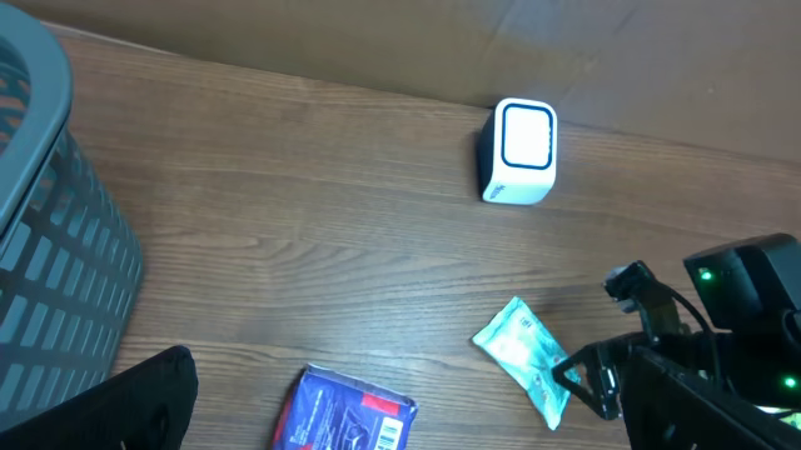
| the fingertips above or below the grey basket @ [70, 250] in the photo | Below. |
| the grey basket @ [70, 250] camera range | 286 millimetres. |
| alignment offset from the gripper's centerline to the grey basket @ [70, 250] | Left: 236 millimetres and down: 69 millimetres. |
